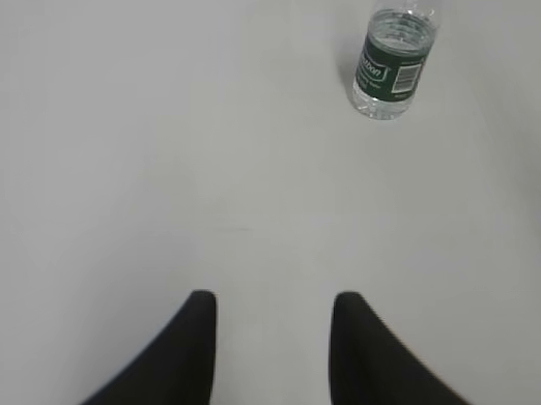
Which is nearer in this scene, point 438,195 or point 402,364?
point 402,364

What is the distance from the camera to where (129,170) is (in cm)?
43.1

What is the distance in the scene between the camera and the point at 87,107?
1.563ft

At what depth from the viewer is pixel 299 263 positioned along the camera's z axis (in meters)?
0.383

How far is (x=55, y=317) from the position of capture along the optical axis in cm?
35.0

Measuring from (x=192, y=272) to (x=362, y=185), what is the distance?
16.0cm

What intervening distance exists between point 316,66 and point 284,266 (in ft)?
0.802

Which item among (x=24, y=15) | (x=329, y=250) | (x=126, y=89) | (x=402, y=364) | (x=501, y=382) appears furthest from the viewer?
(x=24, y=15)

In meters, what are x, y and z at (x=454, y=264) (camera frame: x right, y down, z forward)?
(0.138, 0.047, 0.388)

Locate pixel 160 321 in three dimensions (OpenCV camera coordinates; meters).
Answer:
(-0.075, 0.081, 0.351)

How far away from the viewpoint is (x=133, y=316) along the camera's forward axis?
0.352 metres

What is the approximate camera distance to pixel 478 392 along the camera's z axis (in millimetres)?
332

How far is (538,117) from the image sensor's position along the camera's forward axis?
0.494 metres

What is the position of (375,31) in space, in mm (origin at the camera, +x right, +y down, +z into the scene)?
(90, -146, 431)

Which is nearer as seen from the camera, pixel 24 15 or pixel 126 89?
pixel 126 89

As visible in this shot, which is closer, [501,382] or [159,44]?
[501,382]

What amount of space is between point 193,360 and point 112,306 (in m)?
0.288

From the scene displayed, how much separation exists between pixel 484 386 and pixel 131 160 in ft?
1.040

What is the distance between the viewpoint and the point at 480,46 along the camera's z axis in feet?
1.846

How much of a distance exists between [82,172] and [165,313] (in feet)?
0.497

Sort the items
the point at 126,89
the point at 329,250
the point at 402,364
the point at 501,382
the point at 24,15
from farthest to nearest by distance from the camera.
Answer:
the point at 24,15
the point at 126,89
the point at 329,250
the point at 501,382
the point at 402,364

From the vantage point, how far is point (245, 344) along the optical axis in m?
0.344

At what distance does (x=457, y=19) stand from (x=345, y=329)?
0.583m
